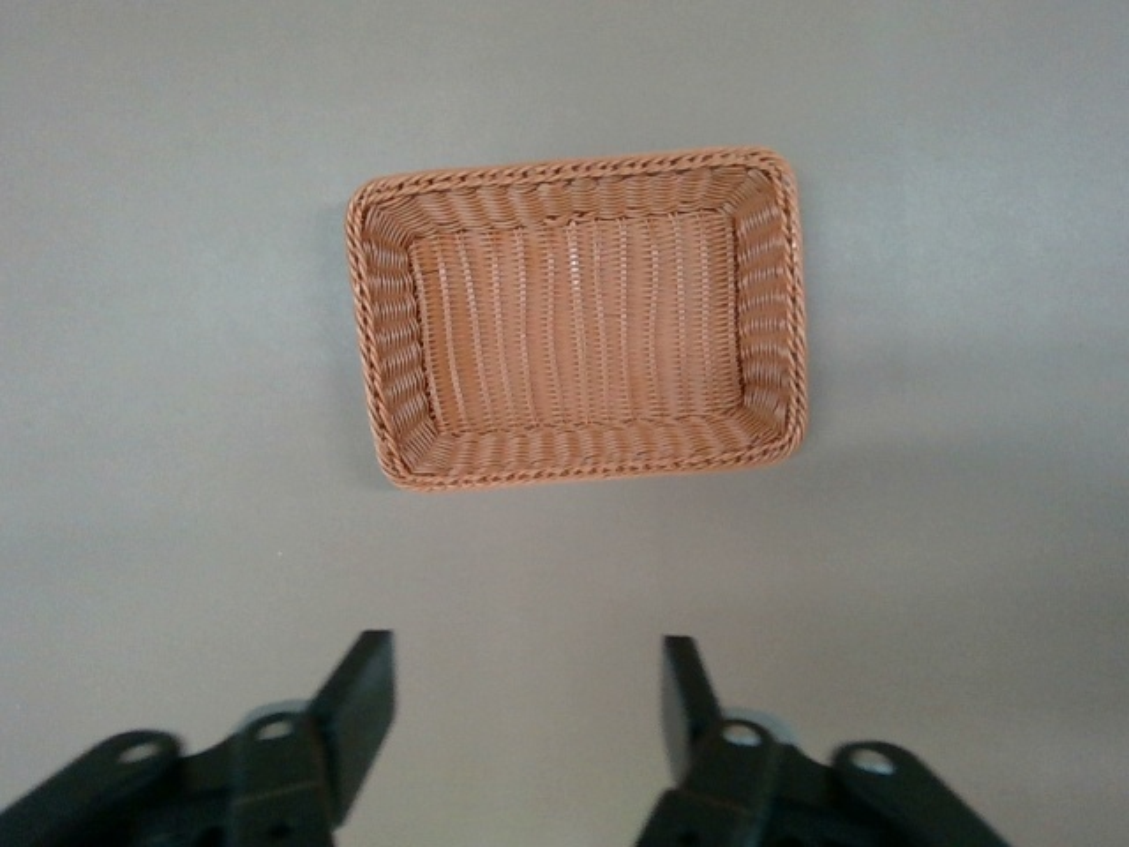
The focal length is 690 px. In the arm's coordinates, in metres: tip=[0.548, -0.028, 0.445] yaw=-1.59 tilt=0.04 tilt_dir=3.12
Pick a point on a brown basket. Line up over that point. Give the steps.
Brown basket: pixel (574, 318)
Going straight down, the gripper lands at: (558, 443)
Error right in the image ≈ 0.015 m
Error up in the image ≈ 0.105 m
Image right, in the arm's axes = (cos(yaw), sin(yaw)) = (cos(-1.59), sin(-1.59)) = (-0.019, -1.000)
Image up, in the arm's axes = (-sin(yaw), cos(yaw)) = (1.000, -0.019)
Move = error right × image right + error up × image up = 0.015 × (-0.019, -1.000) + 0.105 × (1.000, -0.019) = (0.105, -0.017) m
New position = tip + move = (0.548, -0.028) + (0.105, -0.017) = (0.653, -0.045) m
Length of the move = √(0.105² + (-0.017)²) = 0.106 m
Lined up before the move (within 0.02 m)? 0.106 ≥ 0.02, so no
